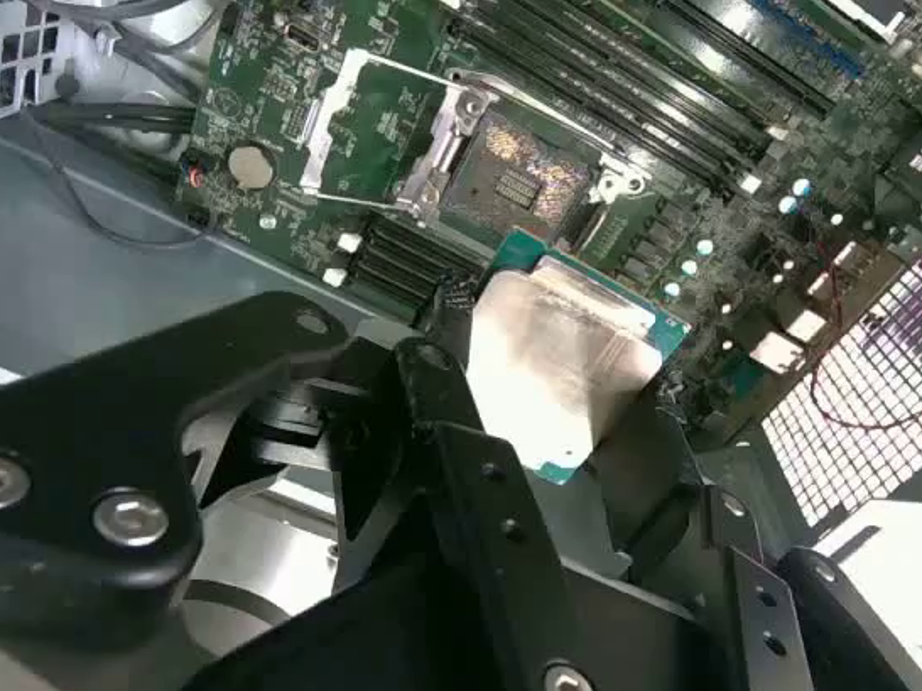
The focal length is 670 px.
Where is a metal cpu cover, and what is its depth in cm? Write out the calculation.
Location: (561, 353)
Edges: (480, 299), (618, 413)
Size in pixels = sqrt((618 - 480)^2 + (413 - 299)^2) = 179 px
Real size: about 3.9 cm
Depth = focal length * real size / size in pixels = 670 * 3.9 / 179 = 14.6 cm
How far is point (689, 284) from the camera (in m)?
0.341
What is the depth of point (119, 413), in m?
0.070
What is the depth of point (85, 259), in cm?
27.0
